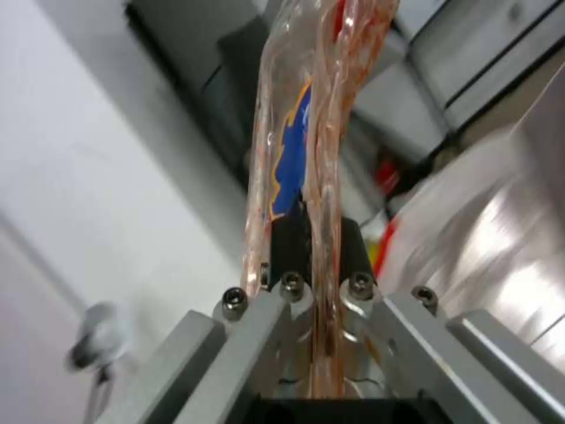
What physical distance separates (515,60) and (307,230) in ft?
10.38

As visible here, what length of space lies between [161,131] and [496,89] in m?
2.83

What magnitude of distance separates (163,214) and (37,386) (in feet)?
2.76

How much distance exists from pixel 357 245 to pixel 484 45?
3064mm

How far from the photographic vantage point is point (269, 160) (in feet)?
0.47

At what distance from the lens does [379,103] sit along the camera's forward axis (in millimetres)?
2616

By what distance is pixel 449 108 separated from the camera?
256.4 centimetres

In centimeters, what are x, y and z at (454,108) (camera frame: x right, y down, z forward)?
(154.8, -70.6, 257.2)

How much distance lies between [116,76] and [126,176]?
0.21m

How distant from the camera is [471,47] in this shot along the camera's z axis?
244.4 centimetres

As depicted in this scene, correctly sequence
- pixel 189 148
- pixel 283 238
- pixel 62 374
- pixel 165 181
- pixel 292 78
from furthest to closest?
pixel 62 374, pixel 189 148, pixel 165 181, pixel 292 78, pixel 283 238

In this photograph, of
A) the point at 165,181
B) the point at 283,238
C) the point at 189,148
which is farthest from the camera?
the point at 189,148

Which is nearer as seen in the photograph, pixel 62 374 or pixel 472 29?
pixel 62 374

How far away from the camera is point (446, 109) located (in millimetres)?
2548

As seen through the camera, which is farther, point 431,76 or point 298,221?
point 431,76

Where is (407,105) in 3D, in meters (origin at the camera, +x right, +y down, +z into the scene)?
(1.123, -0.731, 2.584)

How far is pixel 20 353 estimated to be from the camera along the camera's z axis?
3.328 ft

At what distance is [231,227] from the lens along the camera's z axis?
896 millimetres

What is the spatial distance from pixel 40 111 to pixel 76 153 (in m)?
0.14

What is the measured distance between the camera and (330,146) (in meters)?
0.12

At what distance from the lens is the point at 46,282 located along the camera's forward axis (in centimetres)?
90.4

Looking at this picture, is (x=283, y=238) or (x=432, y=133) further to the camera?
(x=432, y=133)

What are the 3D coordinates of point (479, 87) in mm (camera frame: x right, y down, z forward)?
(1728, -827, 2497)
